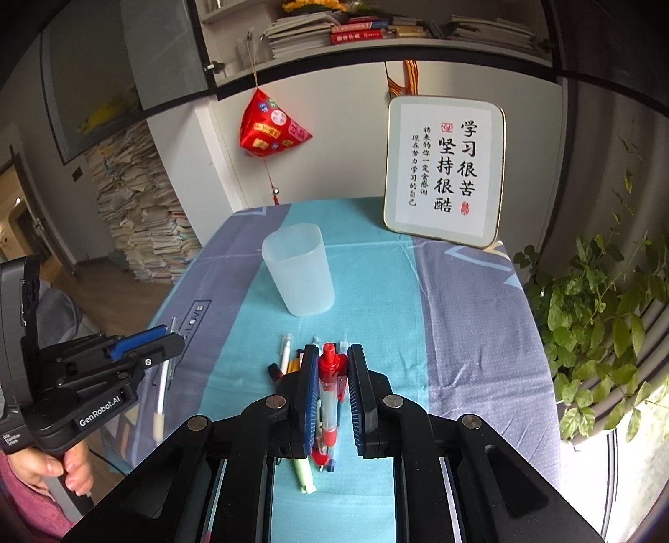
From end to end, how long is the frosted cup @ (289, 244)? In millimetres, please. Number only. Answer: 115
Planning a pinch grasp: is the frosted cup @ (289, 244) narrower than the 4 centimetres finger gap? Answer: nope
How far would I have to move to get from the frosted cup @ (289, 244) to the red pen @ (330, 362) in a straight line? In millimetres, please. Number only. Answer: 228
